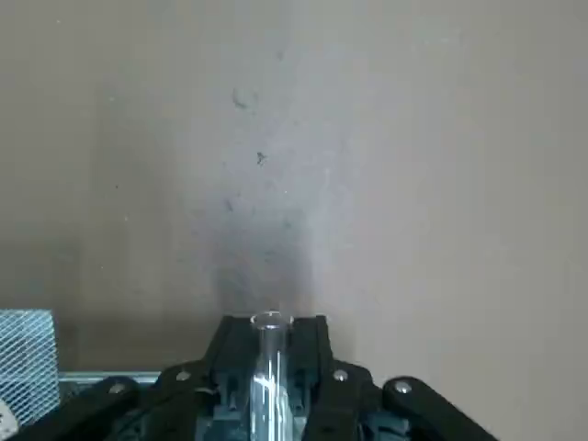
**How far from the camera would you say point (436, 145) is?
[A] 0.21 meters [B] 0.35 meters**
A

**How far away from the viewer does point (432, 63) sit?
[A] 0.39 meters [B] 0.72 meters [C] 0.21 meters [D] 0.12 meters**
C

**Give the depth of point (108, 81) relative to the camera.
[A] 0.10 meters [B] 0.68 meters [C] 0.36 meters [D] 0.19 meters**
D

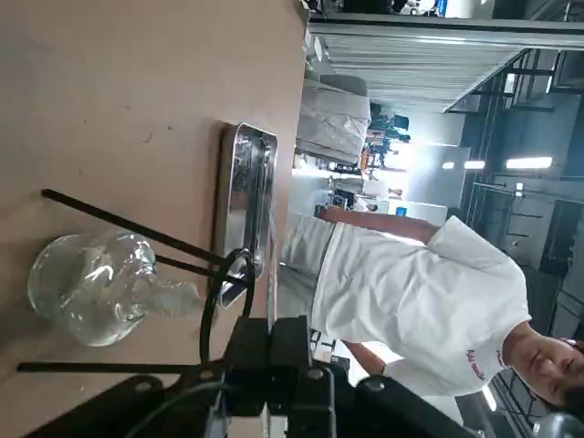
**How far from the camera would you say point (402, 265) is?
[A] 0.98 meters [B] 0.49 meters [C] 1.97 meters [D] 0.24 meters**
A

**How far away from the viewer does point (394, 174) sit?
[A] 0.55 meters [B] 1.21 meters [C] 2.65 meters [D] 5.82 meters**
D

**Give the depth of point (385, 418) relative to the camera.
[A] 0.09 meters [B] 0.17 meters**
A

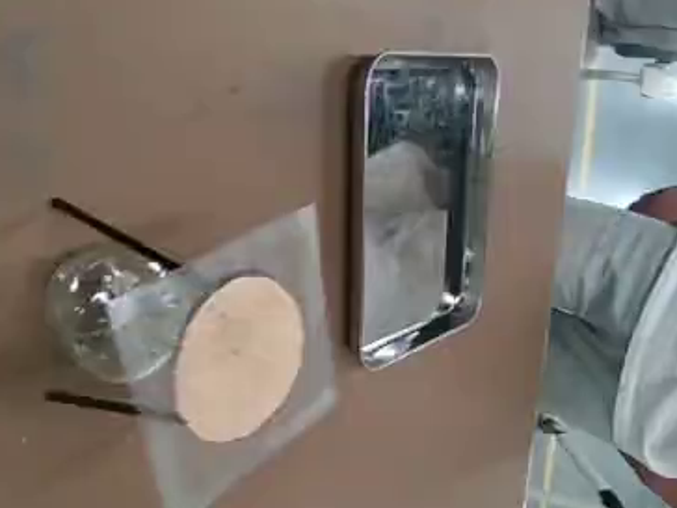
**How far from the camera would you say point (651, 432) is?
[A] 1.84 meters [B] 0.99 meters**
B

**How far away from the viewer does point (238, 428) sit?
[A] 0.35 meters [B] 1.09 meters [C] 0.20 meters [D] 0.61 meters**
A

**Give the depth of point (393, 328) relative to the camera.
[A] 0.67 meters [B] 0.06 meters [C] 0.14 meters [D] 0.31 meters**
A

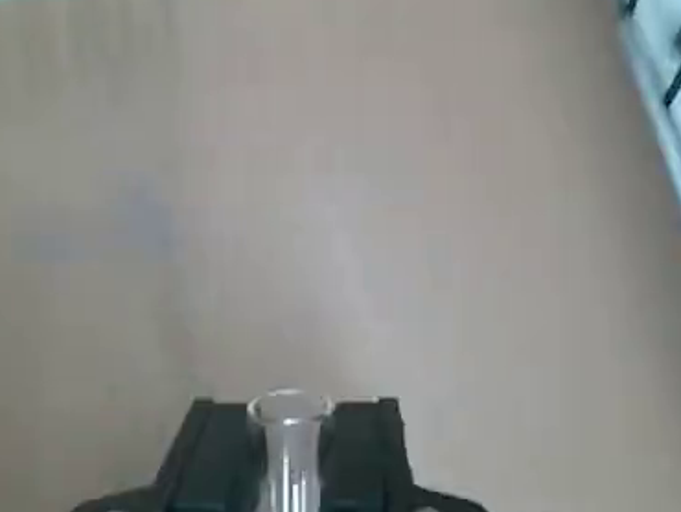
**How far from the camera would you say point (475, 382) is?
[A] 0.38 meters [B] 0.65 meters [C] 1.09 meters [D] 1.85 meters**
A

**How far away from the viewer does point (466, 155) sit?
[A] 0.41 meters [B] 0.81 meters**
A

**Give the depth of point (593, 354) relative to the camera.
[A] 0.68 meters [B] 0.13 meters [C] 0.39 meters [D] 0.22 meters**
C

